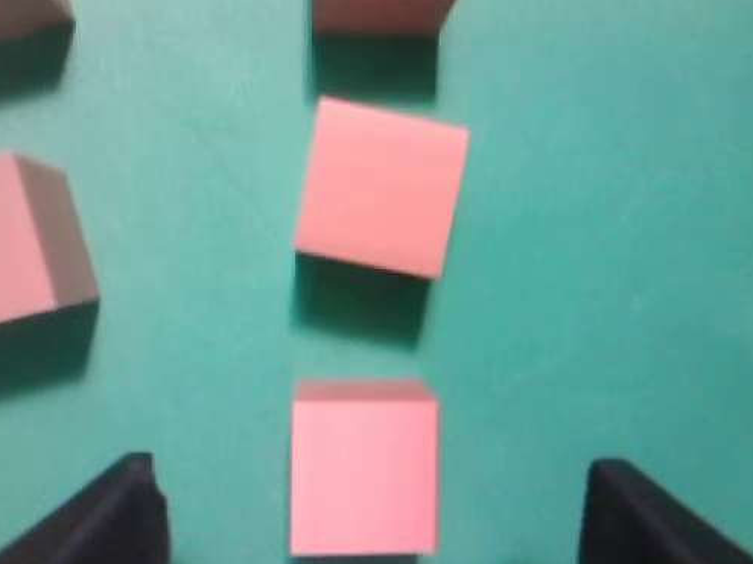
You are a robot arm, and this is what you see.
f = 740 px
The span of the pinkish-red cube at x=385, y=169 from edge to edge is 29 millimetres.
The pinkish-red cube at x=385, y=169 sits 142 millimetres from the camera.
